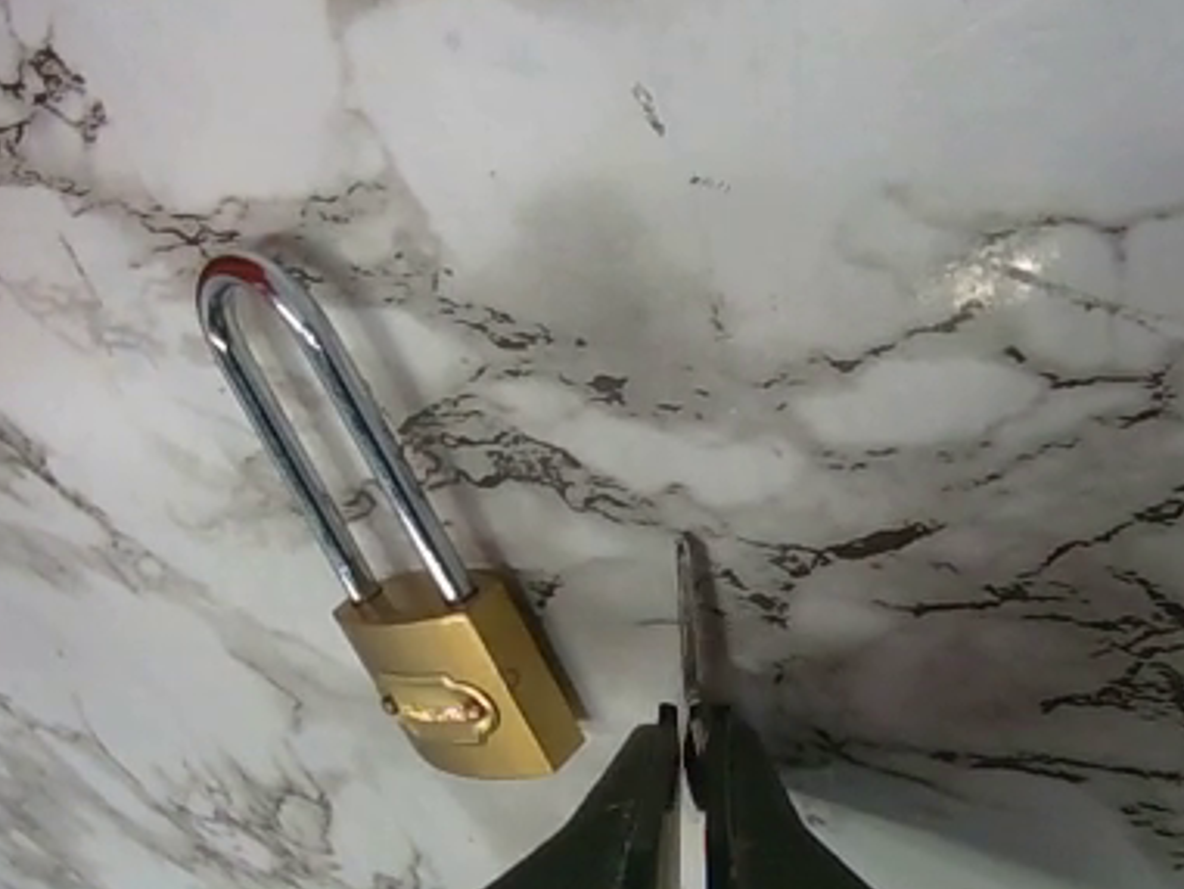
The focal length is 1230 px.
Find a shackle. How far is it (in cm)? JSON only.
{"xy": [231, 271], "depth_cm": 14.1}
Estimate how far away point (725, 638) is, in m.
0.141
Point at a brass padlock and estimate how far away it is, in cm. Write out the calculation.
Position in the image: (445, 641)
Endpoints: (234, 256), (517, 774)
Size in pixels = √((517 − 234)² + (774 − 256)²) = 590 px
Actual size ≈ 7.3 cm
Distance = focal length × actual size / size in pixels = 1230 × 7.3 / 590 = 15.2 cm
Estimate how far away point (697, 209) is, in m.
0.109
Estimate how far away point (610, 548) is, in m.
0.143
